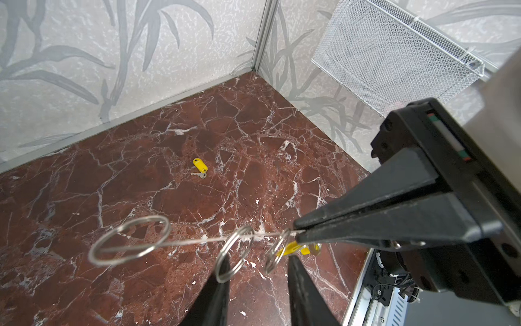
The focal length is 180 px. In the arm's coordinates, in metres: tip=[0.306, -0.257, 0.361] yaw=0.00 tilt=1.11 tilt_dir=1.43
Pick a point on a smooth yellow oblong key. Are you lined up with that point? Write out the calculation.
Smooth yellow oblong key: pixel (199, 164)
Where the gripper would land if lowered straight down: (210, 296)
Offset right in the image ~ -0.070 m
Offset up in the image ~ 0.277 m
Image right, in the arm's axes = (cos(yaw), sin(yaw)) = (cos(0.00), sin(0.00)) = (1.000, 0.000)
Image up, in the arm's axes = (-sin(yaw), cos(yaw)) = (0.000, 1.000)
Move = offset right * image right + offset up * image up = -0.070 * (1.000, 0.000) + 0.277 * (0.000, 1.000) = (-0.070, 0.277) m
New position = tip + move = (0.306, -0.257) + (-0.070, 0.277) = (0.236, 0.020) m
Length of the move = sqrt((-0.070)**2 + 0.277**2) = 0.286 m
Lined up (within 0.02 m)? 0.286 >= 0.02, so no
